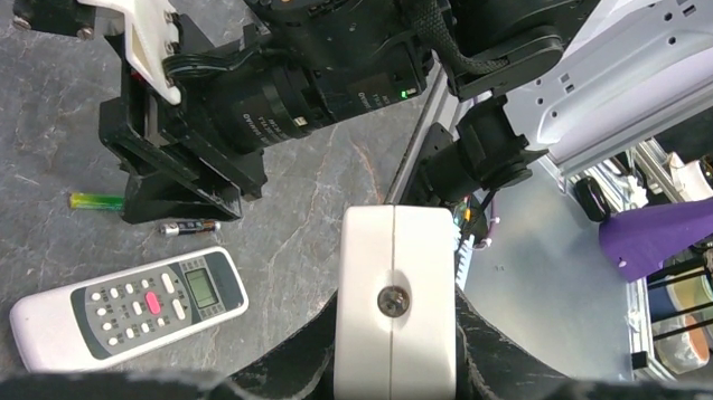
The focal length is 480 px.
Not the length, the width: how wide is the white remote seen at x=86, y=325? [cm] 5.3 centimetres or so.
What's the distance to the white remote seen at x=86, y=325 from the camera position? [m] The camera is 0.279 metres from the white remote seen at x=86, y=325.
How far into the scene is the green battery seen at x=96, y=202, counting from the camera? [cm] 31.8 centimetres.
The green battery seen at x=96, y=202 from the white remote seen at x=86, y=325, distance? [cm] Around 8.5 centimetres, point to point.
